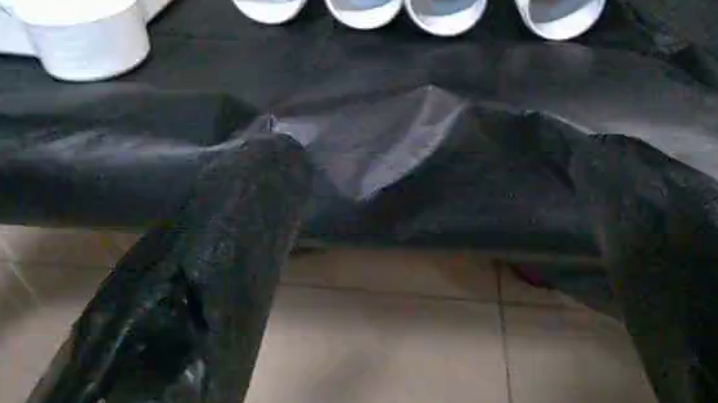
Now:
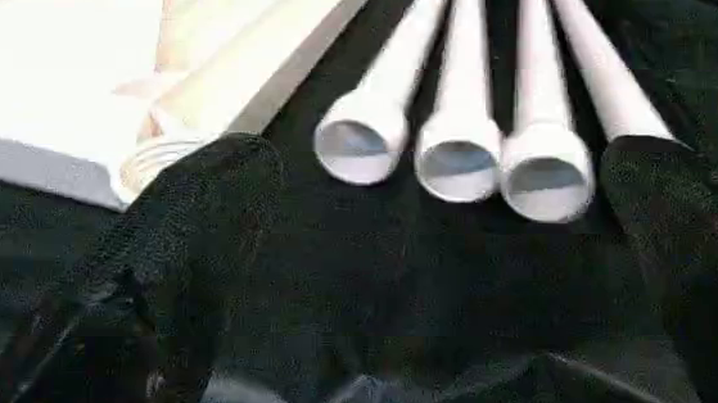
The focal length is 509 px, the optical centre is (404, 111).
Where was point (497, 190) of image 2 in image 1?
[402, 8]
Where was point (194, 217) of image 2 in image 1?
on the gripper
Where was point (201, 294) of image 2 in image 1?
on the gripper
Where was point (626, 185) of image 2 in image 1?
on the gripper
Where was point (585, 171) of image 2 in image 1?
out of view
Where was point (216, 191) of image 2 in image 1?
on the gripper
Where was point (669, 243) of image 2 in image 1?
on the gripper
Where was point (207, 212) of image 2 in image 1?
on the gripper
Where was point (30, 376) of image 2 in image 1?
on the gripper
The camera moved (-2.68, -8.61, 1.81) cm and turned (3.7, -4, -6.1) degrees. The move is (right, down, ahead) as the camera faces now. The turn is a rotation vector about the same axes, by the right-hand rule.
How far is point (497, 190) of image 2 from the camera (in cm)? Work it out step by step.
Match in image 1: (402, 8)
Lens distortion: small
Corrected for the turn = (402, 8) rotated by (-3.7, 4, 6.1) degrees = (447, 44)
Disparity in y = 44 - 190 = -146 px
Pixels from centre = 44 - 111 = -67 px
Depth = (focal length * move down - pixels from centre * move ahead) / disparity = (509 * (-8.61) - (-67) * 1.81) / (-146) = (-4382.49 - (-121.27)) / (-146) = -4261.22 / (-146) = 29.2 cm
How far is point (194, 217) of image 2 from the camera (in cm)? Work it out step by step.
Match in image 1: it moves with the camera, so can't triangulate
Depth by eye ≈ 7.1 cm
